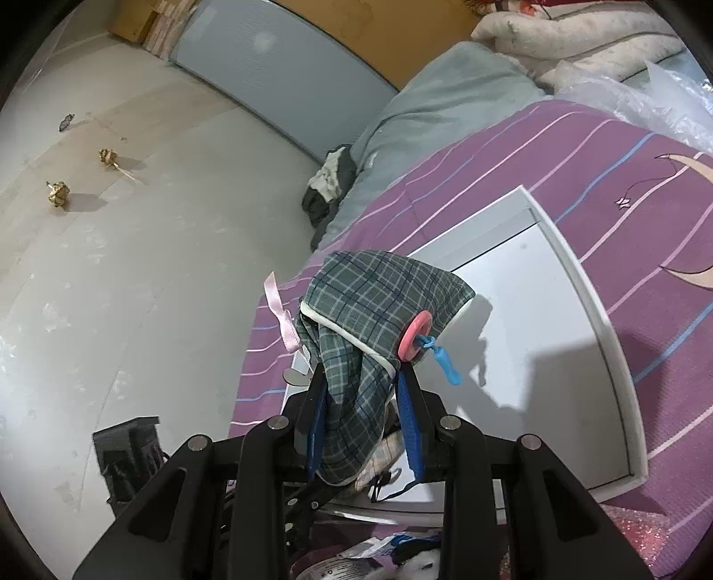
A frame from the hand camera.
**Question:** What is the depth value of point (525,315), in centimeters? Format: JSON
**Answer:** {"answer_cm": 15.3}

**Question:** depth check: point (133,312) vs point (439,445), which is farther
Format: JSON
**Answer:** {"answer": "point (133,312)"}

**Question:** What's the camera's distance to point (374,270), in centimeters? Format: JSON
**Answer:** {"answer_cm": 11.7}

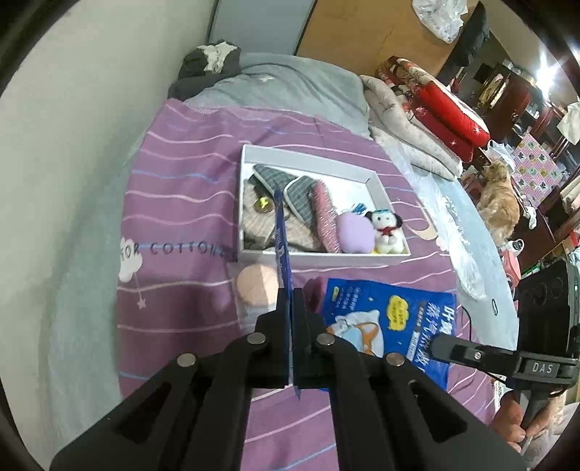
**Question:** What is the depth value of point (270,431), in centimeters? Format: JSON
**Answer:** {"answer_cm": 15.5}

**Question:** depth check: point (246,78) vs point (113,186), which is farther
Format: JSON
**Answer:** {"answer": "point (246,78)"}

**Question:** What's the camera's distance to point (440,358), in centimeters? Format: JSON
**Answer:** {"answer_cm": 11.6}

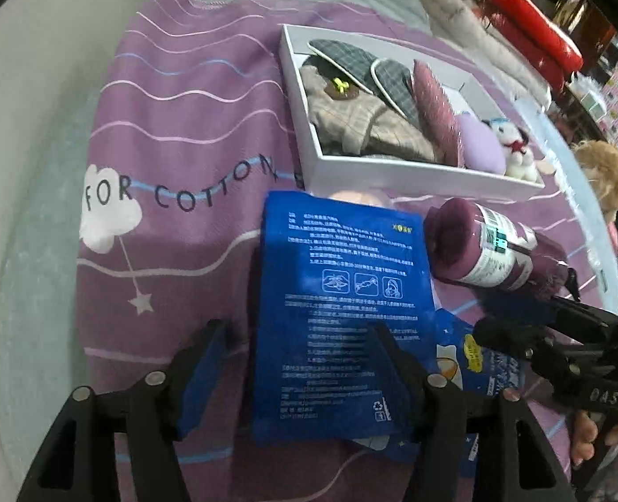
**Question:** What is the depth value of point (433,146), in centimeters? Format: JSON
**Answer:** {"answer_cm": 17.2}

**Question:** depth check: point (139,198) vs point (359,114), which is farther
Format: JSON
**Answer:** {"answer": "point (359,114)"}

**Question:** What's the camera's distance to point (143,363), in centimeters? Format: JSON
**Answer:** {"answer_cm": 8.5}

